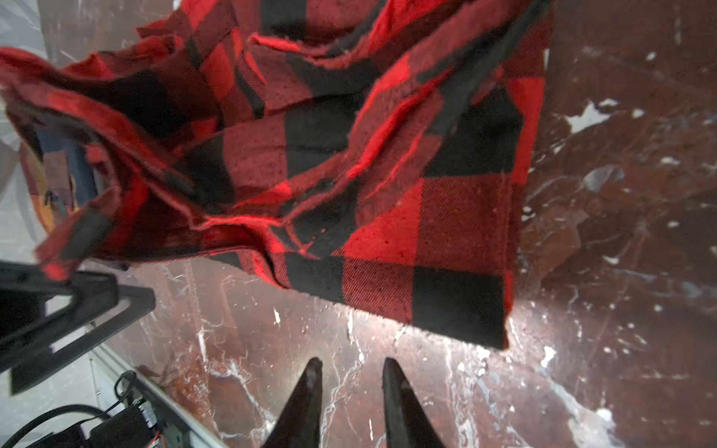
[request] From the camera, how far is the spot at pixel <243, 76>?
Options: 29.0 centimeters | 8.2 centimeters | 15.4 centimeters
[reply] 15.4 centimeters
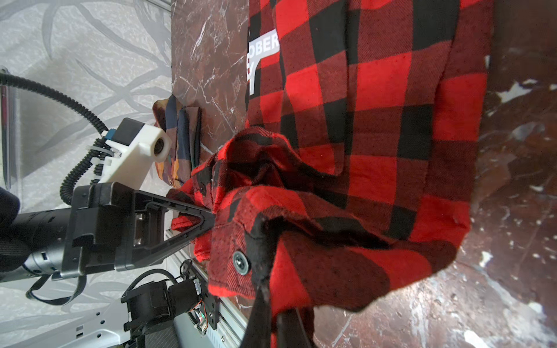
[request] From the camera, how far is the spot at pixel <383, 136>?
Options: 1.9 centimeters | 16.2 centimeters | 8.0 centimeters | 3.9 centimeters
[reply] 16.2 centimeters
